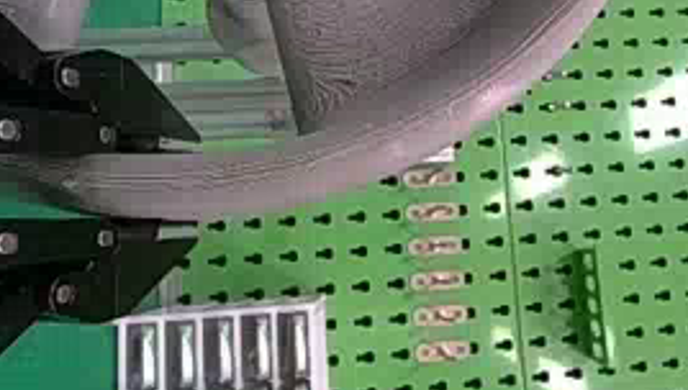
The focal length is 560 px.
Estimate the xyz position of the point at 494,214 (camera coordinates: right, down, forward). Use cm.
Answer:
(22.3, 2.9, 80.2)

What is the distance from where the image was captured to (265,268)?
811 millimetres

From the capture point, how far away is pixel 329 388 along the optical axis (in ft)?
2.574

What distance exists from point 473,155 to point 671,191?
0.313 meters

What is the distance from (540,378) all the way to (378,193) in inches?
14.15

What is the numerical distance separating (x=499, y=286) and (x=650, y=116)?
0.360 metres

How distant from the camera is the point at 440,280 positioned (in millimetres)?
794

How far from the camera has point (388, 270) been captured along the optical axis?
801mm

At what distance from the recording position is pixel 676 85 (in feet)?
2.662

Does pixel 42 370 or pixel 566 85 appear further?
pixel 566 85

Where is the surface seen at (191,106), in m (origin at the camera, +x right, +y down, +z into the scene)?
(-0.106, -0.063, 0.410)

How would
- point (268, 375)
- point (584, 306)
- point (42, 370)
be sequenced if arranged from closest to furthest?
point (42, 370)
point (268, 375)
point (584, 306)

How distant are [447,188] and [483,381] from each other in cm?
28.1

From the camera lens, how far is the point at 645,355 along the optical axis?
2.513 feet

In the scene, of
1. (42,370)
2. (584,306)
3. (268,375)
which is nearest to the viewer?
(42,370)

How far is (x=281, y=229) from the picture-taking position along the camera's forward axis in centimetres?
81.7

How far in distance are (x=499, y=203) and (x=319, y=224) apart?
0.875 ft

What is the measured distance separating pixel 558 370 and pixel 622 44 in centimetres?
51.4

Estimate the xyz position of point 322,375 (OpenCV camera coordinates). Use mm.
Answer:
(-25, 228, 709)

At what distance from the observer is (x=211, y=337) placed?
65.3 cm

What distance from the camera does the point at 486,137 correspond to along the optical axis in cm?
81.8

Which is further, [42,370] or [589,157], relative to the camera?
[589,157]

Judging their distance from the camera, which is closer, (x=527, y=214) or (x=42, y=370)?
(x=42, y=370)
